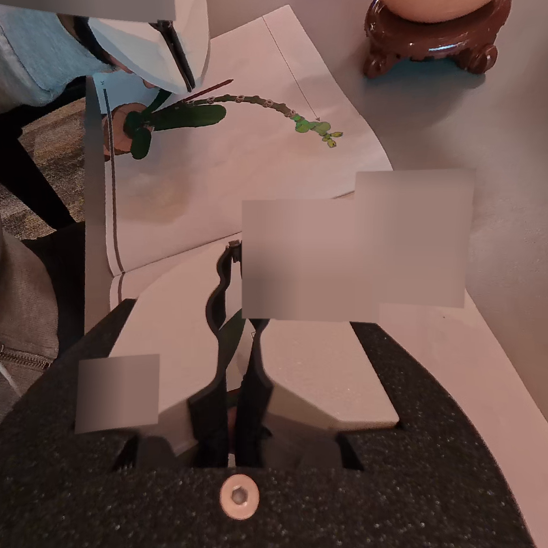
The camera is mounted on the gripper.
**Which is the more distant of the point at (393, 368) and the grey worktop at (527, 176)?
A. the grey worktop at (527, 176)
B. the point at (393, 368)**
A

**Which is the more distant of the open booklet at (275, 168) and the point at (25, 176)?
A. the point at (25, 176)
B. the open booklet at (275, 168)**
A

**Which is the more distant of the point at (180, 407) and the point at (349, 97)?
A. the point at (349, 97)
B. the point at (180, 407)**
A

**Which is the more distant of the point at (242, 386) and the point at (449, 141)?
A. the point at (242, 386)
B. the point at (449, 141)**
B

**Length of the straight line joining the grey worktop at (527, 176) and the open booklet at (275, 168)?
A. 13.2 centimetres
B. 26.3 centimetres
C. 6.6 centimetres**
A

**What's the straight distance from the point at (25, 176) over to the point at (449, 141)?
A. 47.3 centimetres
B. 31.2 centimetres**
A

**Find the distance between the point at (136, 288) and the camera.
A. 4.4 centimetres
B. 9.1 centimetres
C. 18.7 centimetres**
C

